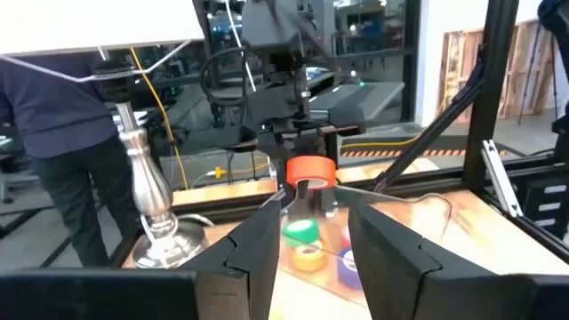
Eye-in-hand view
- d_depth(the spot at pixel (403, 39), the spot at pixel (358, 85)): 75in
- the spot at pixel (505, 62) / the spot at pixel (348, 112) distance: 15in
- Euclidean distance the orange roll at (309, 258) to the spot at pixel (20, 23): 17in
